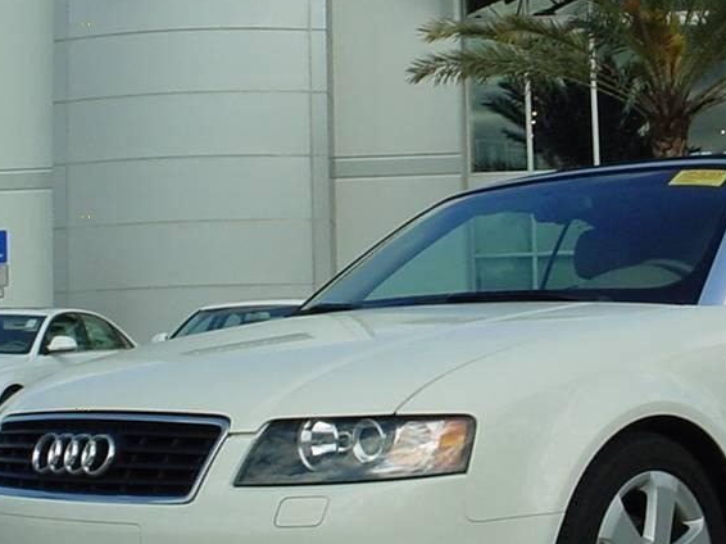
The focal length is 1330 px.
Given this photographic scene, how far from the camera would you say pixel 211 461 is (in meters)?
3.04

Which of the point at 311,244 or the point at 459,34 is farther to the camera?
the point at 311,244

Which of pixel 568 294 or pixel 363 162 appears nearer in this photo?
pixel 568 294

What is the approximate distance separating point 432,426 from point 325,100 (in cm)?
2166

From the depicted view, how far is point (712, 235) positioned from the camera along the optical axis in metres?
3.93

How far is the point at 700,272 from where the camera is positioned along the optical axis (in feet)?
12.5

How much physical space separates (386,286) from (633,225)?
35.8 inches

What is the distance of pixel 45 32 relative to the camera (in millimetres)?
26269

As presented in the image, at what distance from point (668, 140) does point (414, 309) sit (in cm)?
1355

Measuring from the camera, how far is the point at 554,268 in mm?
4210

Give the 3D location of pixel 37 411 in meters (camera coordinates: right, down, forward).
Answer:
(-0.82, 0.35, 3.49)

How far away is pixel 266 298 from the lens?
24.1 metres

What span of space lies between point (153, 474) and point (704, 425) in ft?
4.56

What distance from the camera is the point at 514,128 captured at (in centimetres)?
2368

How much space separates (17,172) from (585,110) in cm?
1095

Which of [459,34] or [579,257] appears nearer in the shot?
[579,257]

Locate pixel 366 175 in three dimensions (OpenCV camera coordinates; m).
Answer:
(0.06, -1.77, 24.50)

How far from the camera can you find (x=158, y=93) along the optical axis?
2438 cm

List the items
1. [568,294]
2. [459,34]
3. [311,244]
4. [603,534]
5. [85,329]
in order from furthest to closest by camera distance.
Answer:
[311,244]
[459,34]
[85,329]
[568,294]
[603,534]

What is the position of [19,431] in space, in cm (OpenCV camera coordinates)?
(-88, 41, 352)

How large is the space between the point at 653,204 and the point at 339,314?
106cm

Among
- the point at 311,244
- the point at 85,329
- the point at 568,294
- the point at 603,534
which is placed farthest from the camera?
the point at 311,244

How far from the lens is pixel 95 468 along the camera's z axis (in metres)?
3.22
